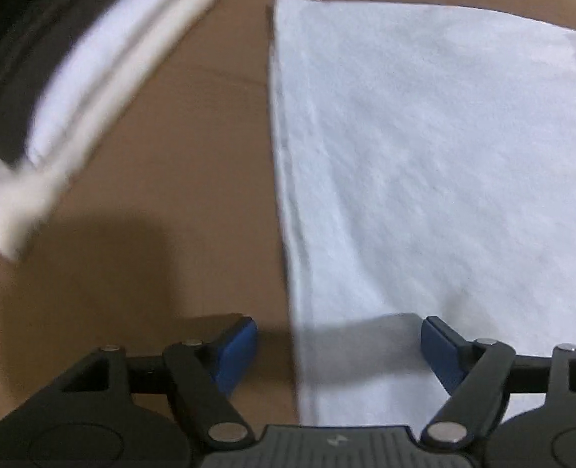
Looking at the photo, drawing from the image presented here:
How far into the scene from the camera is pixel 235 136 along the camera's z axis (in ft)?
0.760

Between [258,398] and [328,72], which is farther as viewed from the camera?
[328,72]

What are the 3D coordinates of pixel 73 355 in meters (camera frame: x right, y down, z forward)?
(-0.118, 0.064, 0.172)

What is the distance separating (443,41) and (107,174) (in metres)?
0.256

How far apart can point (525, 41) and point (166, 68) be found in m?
0.292

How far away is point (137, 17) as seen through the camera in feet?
0.818

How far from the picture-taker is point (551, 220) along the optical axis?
0.168m

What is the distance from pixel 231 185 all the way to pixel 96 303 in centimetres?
10.2

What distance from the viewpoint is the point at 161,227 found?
0.676 feet

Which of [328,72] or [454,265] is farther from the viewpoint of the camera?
[328,72]

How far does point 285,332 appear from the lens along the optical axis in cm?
17.0

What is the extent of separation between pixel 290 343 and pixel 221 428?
0.104 meters

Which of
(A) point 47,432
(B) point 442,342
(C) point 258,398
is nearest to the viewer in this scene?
(A) point 47,432

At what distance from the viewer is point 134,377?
0.093 meters

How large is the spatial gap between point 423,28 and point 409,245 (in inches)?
7.43

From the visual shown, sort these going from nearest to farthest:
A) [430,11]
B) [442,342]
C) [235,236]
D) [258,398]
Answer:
[442,342] < [258,398] < [235,236] < [430,11]

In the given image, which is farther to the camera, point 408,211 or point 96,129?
point 96,129

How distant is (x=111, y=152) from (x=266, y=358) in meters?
0.179

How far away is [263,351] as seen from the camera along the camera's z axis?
0.546 feet

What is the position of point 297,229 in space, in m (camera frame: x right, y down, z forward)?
(0.005, -0.002, 0.191)

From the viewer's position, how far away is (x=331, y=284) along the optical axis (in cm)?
17.1

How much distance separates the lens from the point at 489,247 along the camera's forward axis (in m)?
0.167

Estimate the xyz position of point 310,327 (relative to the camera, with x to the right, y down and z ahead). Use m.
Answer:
(0.009, 0.041, 0.163)
